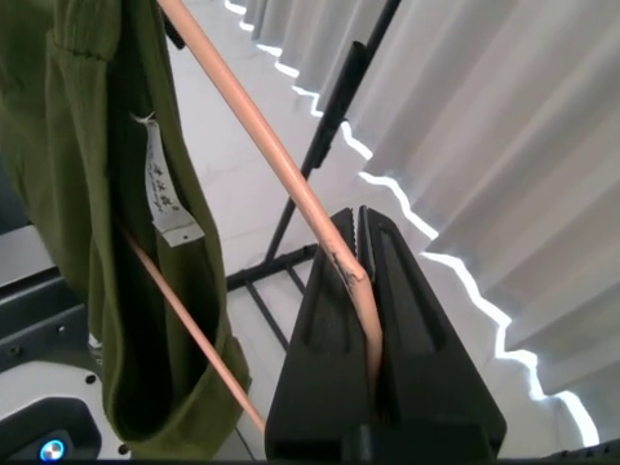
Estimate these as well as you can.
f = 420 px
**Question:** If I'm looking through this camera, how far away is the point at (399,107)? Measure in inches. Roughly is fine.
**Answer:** 59 inches

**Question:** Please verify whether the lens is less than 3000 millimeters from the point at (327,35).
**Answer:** yes

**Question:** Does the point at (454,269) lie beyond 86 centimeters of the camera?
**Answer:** yes

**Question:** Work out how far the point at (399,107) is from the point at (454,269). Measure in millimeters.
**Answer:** 625 millimeters

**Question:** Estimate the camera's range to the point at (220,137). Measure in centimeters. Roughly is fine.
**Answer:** 155 centimeters

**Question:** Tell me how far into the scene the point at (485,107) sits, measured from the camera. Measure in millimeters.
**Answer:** 1285 millimeters

